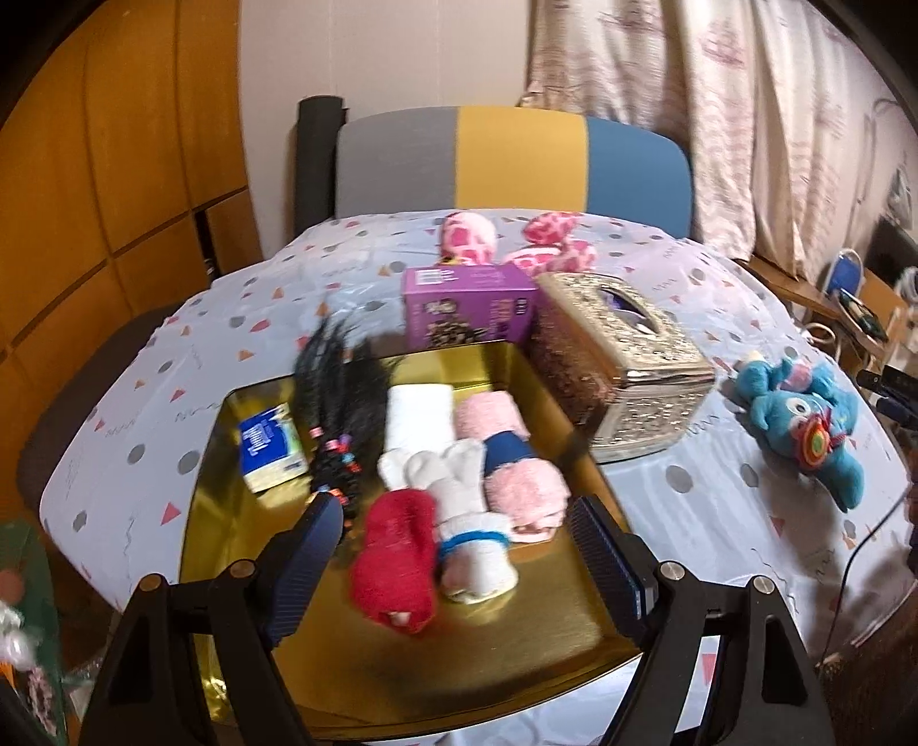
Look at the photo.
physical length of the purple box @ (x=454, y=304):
12 centimeters
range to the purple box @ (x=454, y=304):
30 centimeters
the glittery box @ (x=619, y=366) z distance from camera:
22 centimeters
